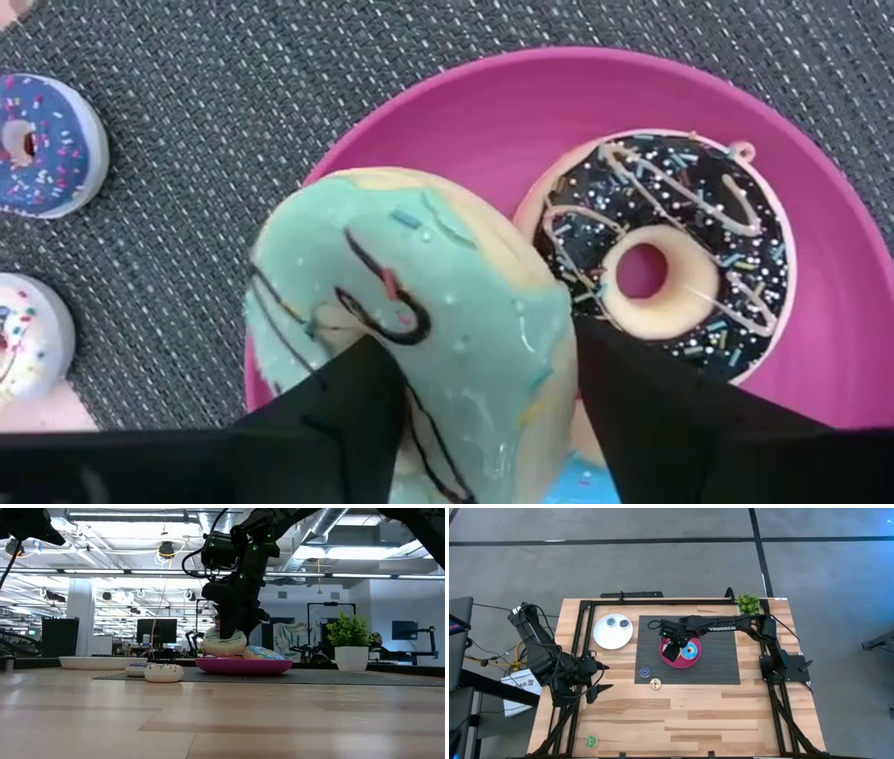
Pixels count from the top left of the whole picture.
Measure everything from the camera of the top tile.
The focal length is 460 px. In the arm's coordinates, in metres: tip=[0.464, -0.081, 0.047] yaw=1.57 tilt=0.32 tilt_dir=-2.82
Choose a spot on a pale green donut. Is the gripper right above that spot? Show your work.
Pale green donut: at (418, 336)
Spot straight below the gripper: (493, 332)
Offset right in the picture ≈ -0.013 m
Offset up in the picture ≈ 0.006 m
Picture right, in the arm's axes = (cos(yaw), sin(yaw)) = (cos(1.57), sin(1.57)) = (0.001, 1.000)
Picture up, in the arm's axes = (-sin(yaw), cos(yaw)) = (-1.000, 0.001)
Move = offset right * picture right + offset up * picture up = -0.013 * (0.001, 1.000) + 0.006 * (-1.000, 0.001) = (-0.006, -0.013) m
Target = tip + move = (0.464, -0.081) + (-0.006, -0.013) = (0.458, -0.094) m
Distance to move = sqrt((-0.006)^2 + (-0.013)^2) = 0.014 m
Lined up (within 0.02 m)? 0.014 < 0.02, so yes
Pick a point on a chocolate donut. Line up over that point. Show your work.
Chocolate donut: at (671, 275)
Spot straight below the gripper: (493, 332)
Offset right in the picture ≈ 0.050 m
Offset up in the picture ≈ 0.012 m
Picture right, in the arm's axes = (cos(yaw), sin(yaw)) = (cos(1.57), sin(1.57)) = (0.001, 1.000)
Picture up, in the arm's axes = (-sin(yaw), cos(yaw)) = (-1.000, 0.001)
Move = offset right * picture right + offset up * picture up = 0.050 * (0.001, 1.000) + 0.012 * (-1.000, 0.001) = (-0.012, 0.050) m
Target = tip + move = (0.464, -0.081) + (-0.012, 0.050) = (0.452, -0.031) m
Distance to move = sqrt((-0.012)^2 + 0.050^2) = 0.051 m
Lined up to begin with (within 0.02 m)? 0.051 >= 0.02, so no
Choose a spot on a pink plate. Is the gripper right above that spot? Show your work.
Pink plate: at (461, 127)
Spot straight below the gripper: (493, 332)
Offset right in the picture ≈ -0.011 m
Offset up in the picture ≈ 0.057 m
Picture right, in the arm's axes = (cos(yaw), sin(yaw)) = (cos(1.57), sin(1.57)) = (0.001, 1.000)
Picture up, in the arm's axes = (-sin(yaw), cos(yaw)) = (-1.000, 0.001)
Move = offset right * picture right + offset up * picture up = -0.011 * (0.001, 1.000) + 0.057 * (-1.000, 0.001) = (-0.057, -0.011) m
Target = tip + move = (0.464, -0.081) + (-0.057, -0.011) = (0.407, -0.092) m
Distance to move = sqrt((-0.057)^2 + (-0.011)^2) = 0.058 m
Lined up (within 0.02 m)? 0.058 >= 0.02, so no
